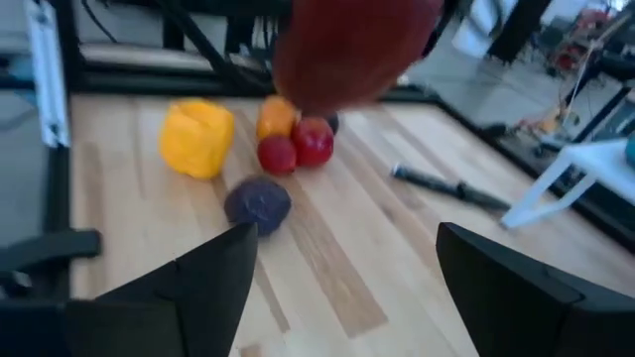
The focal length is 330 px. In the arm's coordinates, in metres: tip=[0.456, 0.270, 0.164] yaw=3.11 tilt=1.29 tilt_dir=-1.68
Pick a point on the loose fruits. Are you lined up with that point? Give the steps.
Loose fruits: at (352, 50)
Spot straight below the gripper: below the image
Offset right in the image ≈ -0.010 m
Offset up in the image ≈ 0.042 m
Image right, in the arm's axes = (cos(yaw), sin(yaw)) = (cos(3.11), sin(3.11)) = (-1.000, 0.032)
Image up, in the arm's axes = (-sin(yaw), cos(yaw)) = (-0.032, -1.000)
Move = offset right × image right + offset up × image up = -0.010 × (-1.000, 0.032) + 0.042 × (-0.032, -1.000) = (0.009, -0.042) m
Goal = tip + move = (0.456, 0.270) + (0.009, -0.042) = (0.465, 0.228) m
Length of the move = √(0.009² + (-0.042)²) = 0.043 m
Lined up (within 0.02 m)? 0.043 ≥ 0.02, so no
